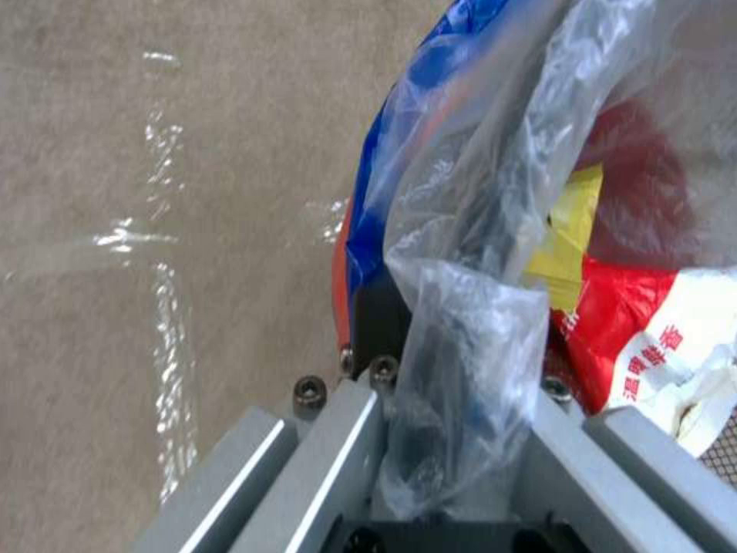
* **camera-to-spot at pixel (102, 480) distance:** 41.5 centimetres
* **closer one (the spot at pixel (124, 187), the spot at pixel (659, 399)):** the spot at pixel (659, 399)
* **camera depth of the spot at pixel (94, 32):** 49.1 centimetres
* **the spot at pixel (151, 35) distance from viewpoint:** 50.6 centimetres
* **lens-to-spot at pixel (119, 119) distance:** 48.2 centimetres
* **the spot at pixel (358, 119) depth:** 55.2 centimetres
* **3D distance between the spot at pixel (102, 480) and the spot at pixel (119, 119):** 32.9 centimetres
